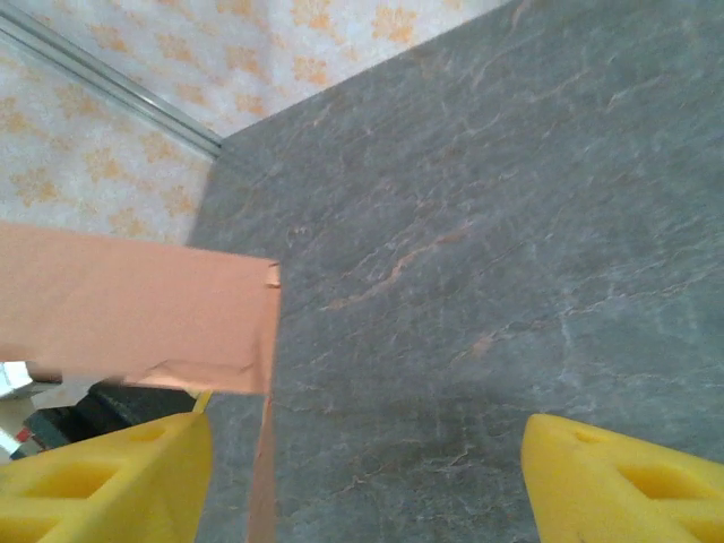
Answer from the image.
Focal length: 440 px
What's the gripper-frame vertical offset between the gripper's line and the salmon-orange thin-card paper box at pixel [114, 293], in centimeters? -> up: 2.3 cm
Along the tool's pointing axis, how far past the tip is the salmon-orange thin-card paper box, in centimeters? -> 1.9 cm
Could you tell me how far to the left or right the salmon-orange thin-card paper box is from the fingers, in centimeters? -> left: 5.8 cm
